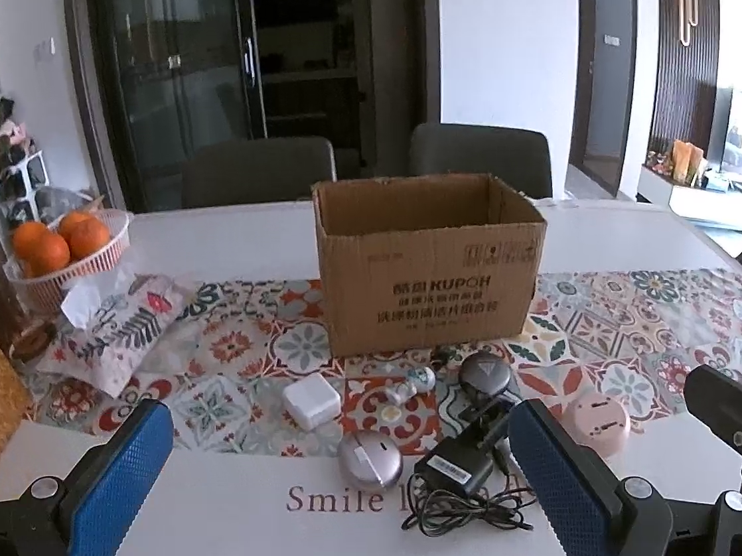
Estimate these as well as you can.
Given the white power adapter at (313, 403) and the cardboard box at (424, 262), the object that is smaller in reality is the white power adapter.
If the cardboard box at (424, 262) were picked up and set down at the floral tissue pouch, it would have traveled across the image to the left.
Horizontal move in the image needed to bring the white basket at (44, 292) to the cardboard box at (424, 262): right.
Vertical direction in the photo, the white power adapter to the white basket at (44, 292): up.
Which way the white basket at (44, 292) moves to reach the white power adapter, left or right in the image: right.
